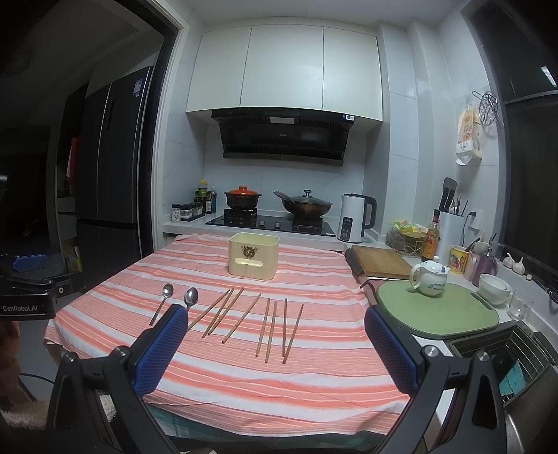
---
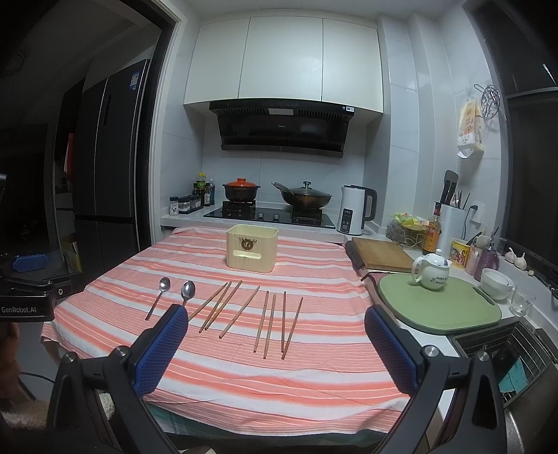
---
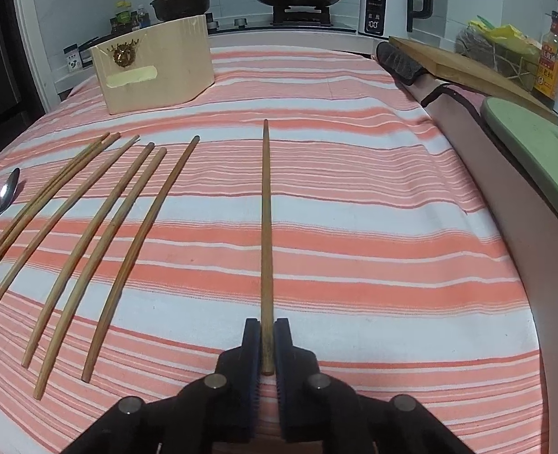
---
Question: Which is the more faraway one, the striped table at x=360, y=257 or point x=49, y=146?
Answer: point x=49, y=146

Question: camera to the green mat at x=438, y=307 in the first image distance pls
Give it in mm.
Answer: 425

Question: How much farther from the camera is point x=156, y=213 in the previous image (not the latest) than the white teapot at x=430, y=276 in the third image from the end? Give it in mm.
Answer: 613

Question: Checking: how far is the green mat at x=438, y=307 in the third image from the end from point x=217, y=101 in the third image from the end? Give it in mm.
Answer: 1499

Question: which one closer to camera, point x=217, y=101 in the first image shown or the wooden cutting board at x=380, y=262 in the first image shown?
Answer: wooden cutting board at x=380, y=262 in the first image shown

